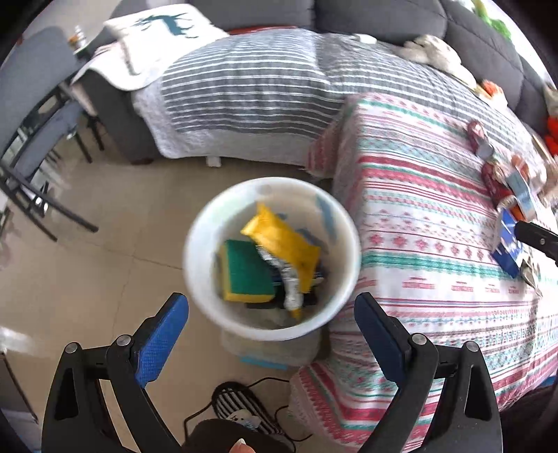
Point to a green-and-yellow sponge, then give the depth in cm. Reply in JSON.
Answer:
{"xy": [244, 272], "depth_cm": 26.8}

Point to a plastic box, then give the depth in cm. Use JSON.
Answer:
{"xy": [276, 352], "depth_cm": 33.5}

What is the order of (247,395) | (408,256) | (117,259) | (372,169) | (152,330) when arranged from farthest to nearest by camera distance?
(117,259)
(247,395)
(372,169)
(408,256)
(152,330)

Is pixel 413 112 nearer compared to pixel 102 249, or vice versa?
pixel 413 112

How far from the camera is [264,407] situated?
37.3 cm

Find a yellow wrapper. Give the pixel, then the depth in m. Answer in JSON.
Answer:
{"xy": [283, 240], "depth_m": 0.272}

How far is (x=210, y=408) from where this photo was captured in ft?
1.222

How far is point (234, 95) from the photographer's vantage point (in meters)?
0.422

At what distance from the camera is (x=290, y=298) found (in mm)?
258

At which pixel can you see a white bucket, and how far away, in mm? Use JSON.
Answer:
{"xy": [209, 223], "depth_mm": 253}

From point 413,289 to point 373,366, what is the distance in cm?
8.6

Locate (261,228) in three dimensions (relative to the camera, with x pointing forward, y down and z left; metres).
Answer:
(0.262, -0.008, 0.013)

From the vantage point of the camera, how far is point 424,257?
190 millimetres

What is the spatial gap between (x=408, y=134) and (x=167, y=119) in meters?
0.600

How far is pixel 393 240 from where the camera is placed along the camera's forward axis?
20.6 centimetres

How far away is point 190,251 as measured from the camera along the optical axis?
0.221 m

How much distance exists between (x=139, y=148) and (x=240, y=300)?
74.6cm

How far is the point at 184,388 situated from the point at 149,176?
735 millimetres

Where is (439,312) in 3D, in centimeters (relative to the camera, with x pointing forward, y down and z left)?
(16.1, 8.0, -17.4)

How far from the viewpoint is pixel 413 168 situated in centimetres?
24.7

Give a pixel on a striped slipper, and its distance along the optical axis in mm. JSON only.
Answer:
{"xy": [241, 408], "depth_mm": 346}

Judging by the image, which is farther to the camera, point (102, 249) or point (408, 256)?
point (102, 249)

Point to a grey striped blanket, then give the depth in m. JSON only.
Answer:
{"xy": [262, 91], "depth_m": 0.404}
